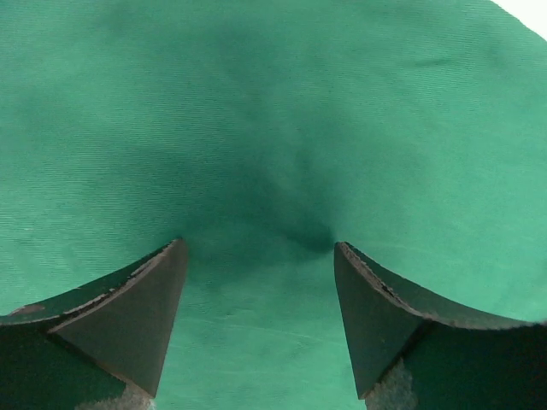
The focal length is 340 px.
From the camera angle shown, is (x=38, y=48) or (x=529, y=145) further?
(x=529, y=145)

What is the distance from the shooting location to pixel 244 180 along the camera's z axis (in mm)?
147

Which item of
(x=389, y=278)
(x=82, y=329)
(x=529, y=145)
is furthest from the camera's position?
(x=529, y=145)

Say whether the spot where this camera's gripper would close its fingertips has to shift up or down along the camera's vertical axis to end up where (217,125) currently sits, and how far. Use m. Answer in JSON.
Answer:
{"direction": "up", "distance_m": 0.051}

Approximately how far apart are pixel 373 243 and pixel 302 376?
0.083 metres

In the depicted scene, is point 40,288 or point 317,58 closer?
point 317,58

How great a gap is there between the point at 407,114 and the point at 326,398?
0.155m

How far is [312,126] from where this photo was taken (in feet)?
0.463

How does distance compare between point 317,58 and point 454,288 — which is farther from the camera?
point 454,288

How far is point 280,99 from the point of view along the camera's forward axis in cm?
13.7

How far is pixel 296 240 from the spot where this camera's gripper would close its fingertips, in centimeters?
1.8

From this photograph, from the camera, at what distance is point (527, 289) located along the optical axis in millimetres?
170

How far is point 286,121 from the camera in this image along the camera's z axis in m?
0.140

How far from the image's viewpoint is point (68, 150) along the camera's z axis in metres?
0.138

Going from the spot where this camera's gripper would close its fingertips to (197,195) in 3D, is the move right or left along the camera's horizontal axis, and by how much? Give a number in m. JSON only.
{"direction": "left", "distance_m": 0.027}

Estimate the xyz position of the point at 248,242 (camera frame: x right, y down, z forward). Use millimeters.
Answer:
(-11, 15, 156)

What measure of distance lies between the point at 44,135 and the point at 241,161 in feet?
0.264

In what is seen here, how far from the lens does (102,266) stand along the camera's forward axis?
0.499 ft

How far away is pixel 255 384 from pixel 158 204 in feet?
0.360

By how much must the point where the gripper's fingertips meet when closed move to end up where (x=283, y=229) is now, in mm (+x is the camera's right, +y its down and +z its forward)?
(10, -8, 5)

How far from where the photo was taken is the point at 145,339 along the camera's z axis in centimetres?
10.3

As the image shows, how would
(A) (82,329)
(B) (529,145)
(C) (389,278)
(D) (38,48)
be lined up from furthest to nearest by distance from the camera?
(B) (529,145), (D) (38,48), (C) (389,278), (A) (82,329)

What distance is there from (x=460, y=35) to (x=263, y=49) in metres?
0.079

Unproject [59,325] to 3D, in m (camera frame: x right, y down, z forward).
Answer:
(-0.040, 0.022, 0.062)

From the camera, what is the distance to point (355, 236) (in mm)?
158

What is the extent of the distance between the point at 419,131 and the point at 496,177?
0.044m

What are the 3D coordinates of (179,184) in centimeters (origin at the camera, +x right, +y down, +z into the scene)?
(-4.0, -1.1, 14.6)
